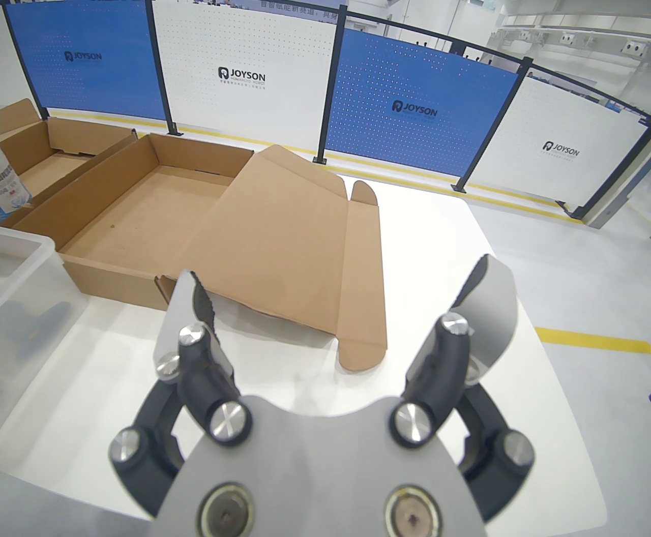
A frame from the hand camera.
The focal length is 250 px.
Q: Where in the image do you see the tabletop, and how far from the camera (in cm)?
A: (417, 245), 45 centimetres
